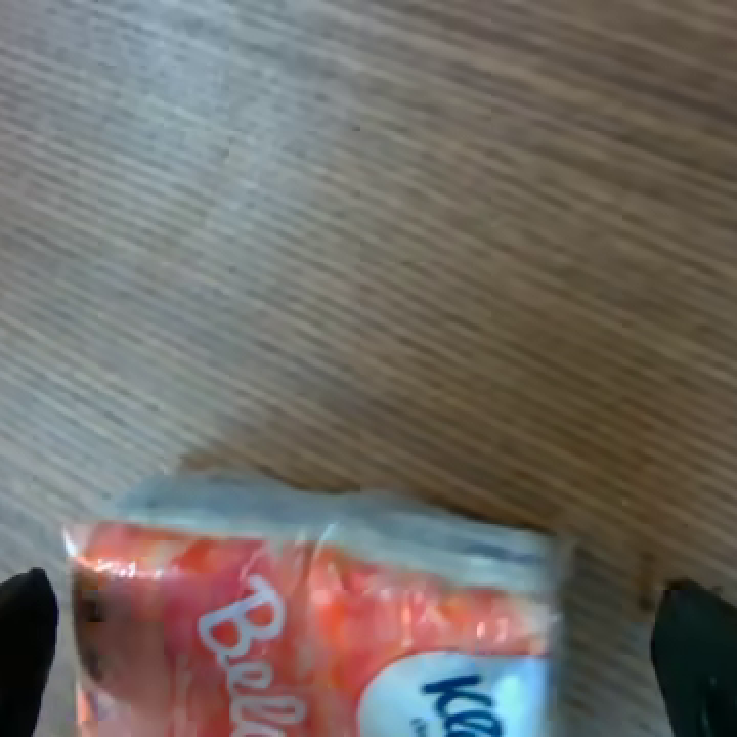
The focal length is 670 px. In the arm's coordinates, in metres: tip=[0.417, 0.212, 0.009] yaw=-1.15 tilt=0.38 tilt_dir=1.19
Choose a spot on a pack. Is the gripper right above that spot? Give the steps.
Pack: at (322, 617)
Going straight down, the gripper lands at: (352, 609)
Error right in the picture ≈ -0.002 m
Error up in the picture ≈ 0.004 m
Picture right, in the arm's axes = (cos(yaw), sin(yaw)) = (cos(-1.15), sin(-1.15)) = (0.408, -0.913)
Picture up, in the arm's axes = (-sin(yaw), cos(yaw)) = (0.913, 0.408)
Move = error right · picture right + error up · picture up = -0.002 · (0.408, -0.913) + 0.004 · (0.913, 0.408) = (0.003, 0.003) m
Goal = tip + move = (0.417, 0.212) + (0.003, 0.003) = (0.420, 0.215) m
Distance to move = √(0.003² + 0.003²) = 0.004 m
Lined up (within 0.02 m)? 0.004 < 0.02, so yes
